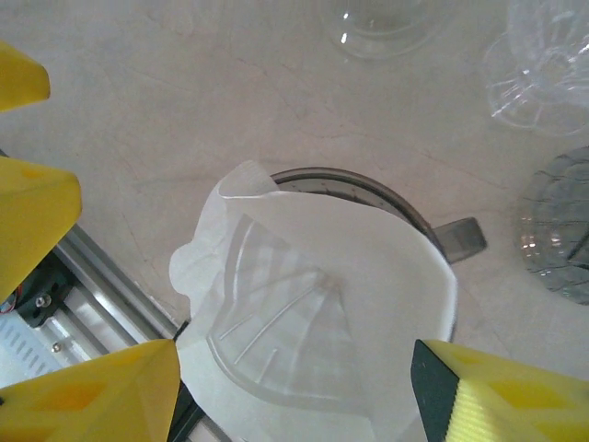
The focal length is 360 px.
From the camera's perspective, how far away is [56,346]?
364 mm

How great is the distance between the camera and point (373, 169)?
0.299 metres

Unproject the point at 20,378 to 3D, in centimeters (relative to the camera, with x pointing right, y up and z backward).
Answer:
(-28.3, -16.4, -37.6)

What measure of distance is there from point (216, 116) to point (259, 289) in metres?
0.221

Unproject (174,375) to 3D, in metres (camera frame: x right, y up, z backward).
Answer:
(-0.029, -0.039, -0.091)

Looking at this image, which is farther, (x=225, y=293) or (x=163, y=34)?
(x=163, y=34)

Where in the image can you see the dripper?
[369, 185]

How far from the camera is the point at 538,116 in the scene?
0.886 ft

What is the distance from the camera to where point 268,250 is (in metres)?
0.157

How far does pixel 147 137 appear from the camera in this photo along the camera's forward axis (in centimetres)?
35.1

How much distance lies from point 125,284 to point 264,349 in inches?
9.48

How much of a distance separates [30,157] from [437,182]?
1.345ft

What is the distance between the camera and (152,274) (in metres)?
0.344

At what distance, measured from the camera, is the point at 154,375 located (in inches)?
3.08

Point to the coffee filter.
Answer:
(322, 314)

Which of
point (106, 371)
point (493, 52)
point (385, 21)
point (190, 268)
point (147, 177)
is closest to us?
point (106, 371)

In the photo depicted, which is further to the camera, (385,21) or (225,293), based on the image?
(385,21)

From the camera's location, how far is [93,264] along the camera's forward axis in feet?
1.182

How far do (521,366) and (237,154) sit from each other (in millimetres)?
287
